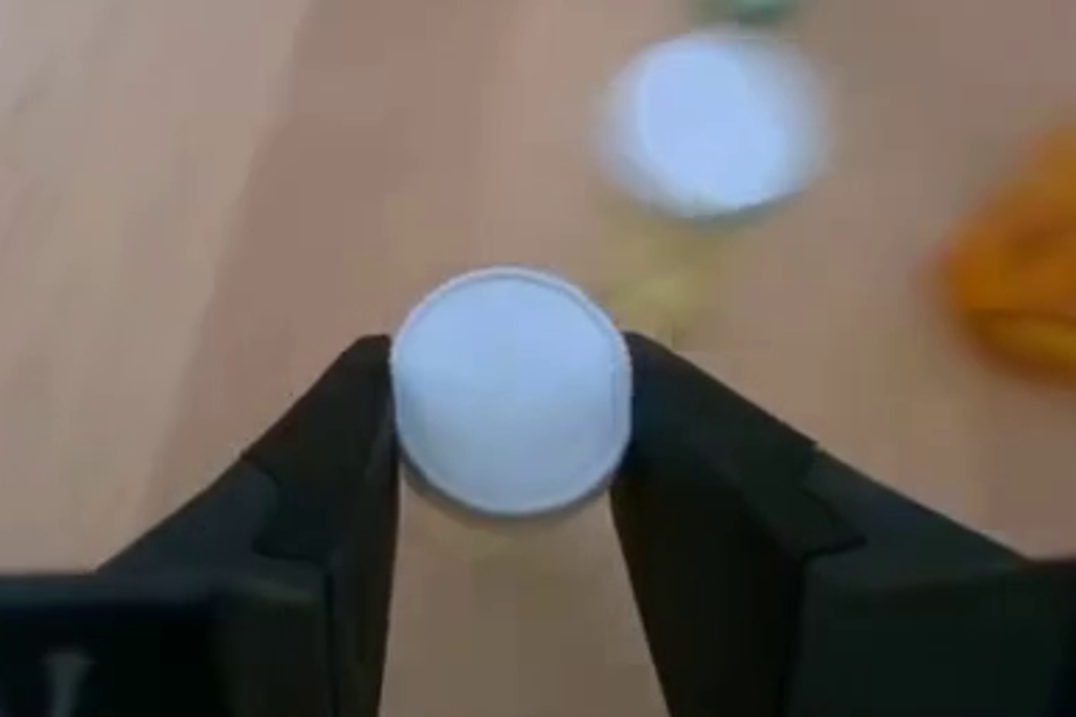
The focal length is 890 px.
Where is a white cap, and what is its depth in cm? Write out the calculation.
Pixel: (508, 391)
Edge pixels: (511, 269), (511, 520)
Apparent size = 520 - 269 = 251 px
True size ~ 2.5 cm
Depth = focal length * true size / apparent size = 890 * 2.5 / 251 = 8.9 cm
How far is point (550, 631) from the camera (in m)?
0.145
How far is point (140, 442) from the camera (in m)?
0.160
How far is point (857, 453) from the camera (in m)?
0.154
